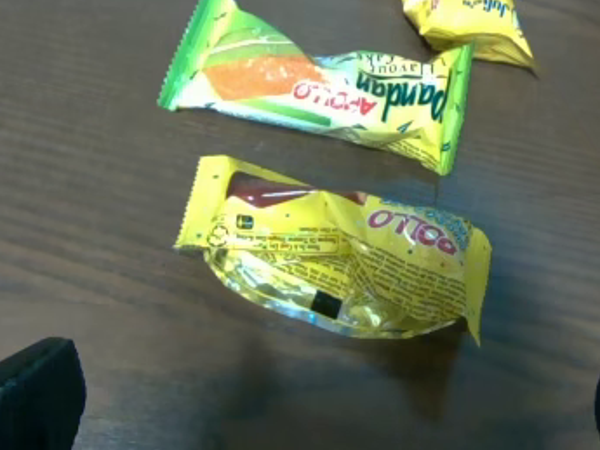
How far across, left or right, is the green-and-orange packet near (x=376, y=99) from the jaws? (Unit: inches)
0.6 inches to the right

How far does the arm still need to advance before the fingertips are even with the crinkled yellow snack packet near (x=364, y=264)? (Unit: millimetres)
81 millimetres

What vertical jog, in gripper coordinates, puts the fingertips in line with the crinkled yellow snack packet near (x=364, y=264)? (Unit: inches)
1.4 inches down

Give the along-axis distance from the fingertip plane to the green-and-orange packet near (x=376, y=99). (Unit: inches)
5.6 inches

